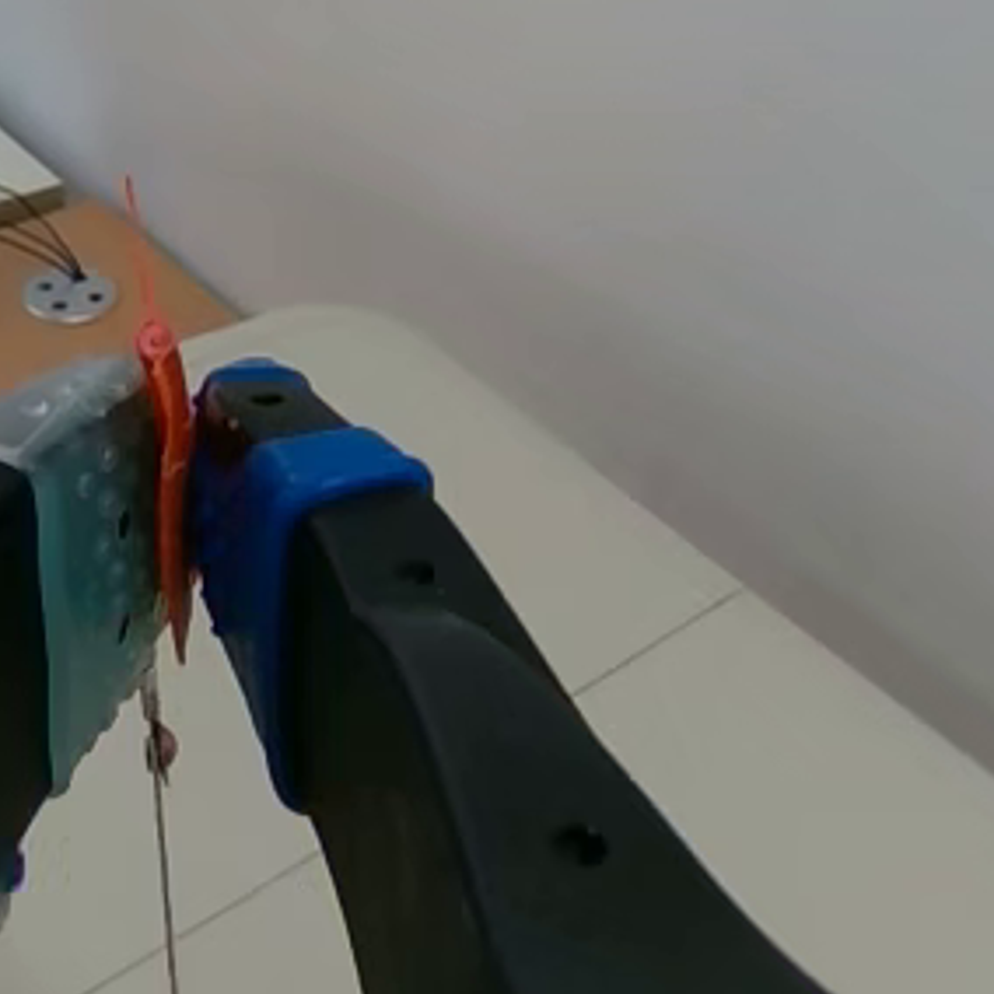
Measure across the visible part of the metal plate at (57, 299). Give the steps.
Real size ≈ 7.1 cm
Opposite edges: (26, 297), (117, 297)
Size in pixels = 117 - 26 = 91 px
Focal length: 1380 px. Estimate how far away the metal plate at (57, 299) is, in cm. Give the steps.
Distance = focal length × real size / size in pixels = 1380 × 7.1 / 91 = 107.7 cm
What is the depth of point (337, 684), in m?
0.093
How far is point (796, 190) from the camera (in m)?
0.656
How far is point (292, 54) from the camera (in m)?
0.930
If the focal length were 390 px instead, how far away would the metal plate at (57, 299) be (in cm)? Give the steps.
Distance = focal length × real size / size in pixels = 390 × 7.1 / 91 = 30.4 cm
